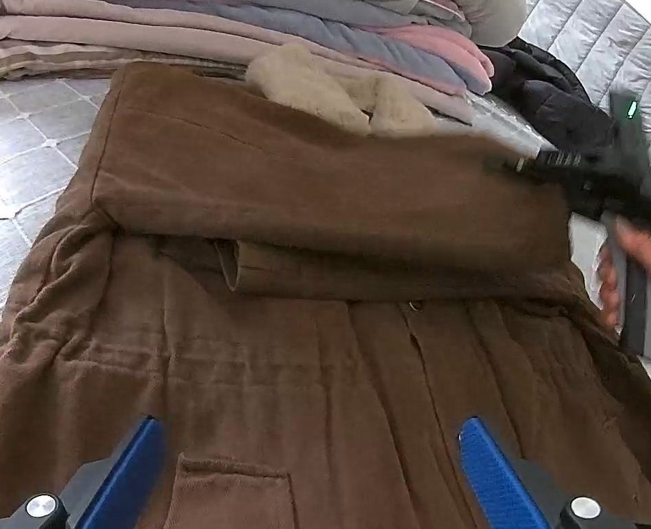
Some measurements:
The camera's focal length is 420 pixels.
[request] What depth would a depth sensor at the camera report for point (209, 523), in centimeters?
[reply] Looks like 14.8 cm.
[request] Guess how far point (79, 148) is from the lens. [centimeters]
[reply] Approximately 30.6 cm.
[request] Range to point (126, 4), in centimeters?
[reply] Around 39.8 cm.
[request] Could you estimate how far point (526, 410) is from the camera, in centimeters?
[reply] Close to 27.2 cm.
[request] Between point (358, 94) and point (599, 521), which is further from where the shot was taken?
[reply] Point (358, 94) is the farther one.
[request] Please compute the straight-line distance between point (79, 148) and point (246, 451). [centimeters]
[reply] ~28.3 cm
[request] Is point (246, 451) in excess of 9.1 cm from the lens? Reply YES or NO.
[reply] YES.
